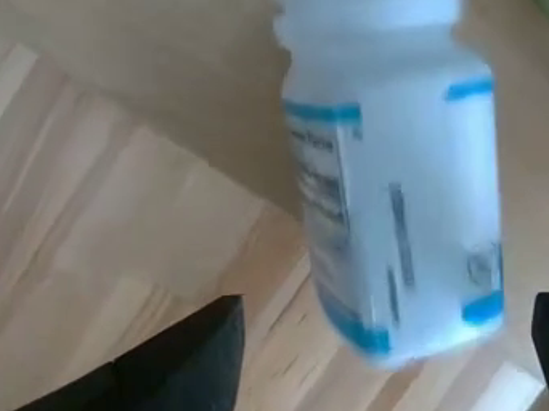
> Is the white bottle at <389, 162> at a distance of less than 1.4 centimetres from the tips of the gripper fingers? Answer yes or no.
no
